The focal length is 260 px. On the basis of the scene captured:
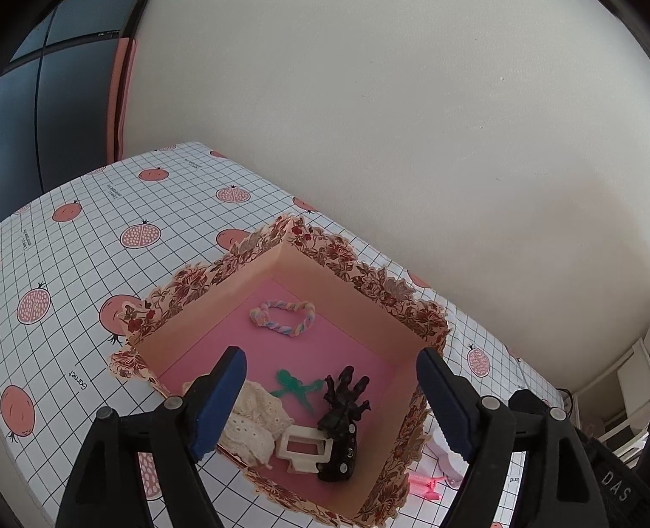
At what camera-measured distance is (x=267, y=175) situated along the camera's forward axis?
0.659 metres

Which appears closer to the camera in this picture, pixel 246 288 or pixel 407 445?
pixel 407 445

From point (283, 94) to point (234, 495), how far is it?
0.730m

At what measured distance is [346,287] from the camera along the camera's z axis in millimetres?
314

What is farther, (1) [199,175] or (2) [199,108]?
(2) [199,108]

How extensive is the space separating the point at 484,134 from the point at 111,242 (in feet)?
2.175

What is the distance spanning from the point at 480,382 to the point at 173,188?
2.242 feet

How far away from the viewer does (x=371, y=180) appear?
21.15 inches

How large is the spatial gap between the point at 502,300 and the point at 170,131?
1197mm

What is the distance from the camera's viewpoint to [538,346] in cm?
47.0

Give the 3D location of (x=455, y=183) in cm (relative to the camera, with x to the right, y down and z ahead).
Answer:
(25.5, -16.3, 45.1)

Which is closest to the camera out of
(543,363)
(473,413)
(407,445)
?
(473,413)

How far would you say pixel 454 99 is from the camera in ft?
1.232

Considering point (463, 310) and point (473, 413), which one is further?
point (463, 310)

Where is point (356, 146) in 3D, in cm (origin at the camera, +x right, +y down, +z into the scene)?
(6.6, -25.4, 51.8)

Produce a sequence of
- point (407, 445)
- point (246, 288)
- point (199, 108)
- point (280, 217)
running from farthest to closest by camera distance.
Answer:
point (199, 108), point (246, 288), point (280, 217), point (407, 445)

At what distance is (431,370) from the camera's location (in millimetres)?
92

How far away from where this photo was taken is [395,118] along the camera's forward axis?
45.1 centimetres

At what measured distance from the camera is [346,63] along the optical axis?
43.5cm

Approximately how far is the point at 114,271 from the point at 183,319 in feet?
0.571

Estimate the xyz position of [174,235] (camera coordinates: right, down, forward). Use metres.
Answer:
(-0.237, -0.048, 0.362)

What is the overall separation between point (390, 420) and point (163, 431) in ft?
0.764

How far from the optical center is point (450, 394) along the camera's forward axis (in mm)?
74
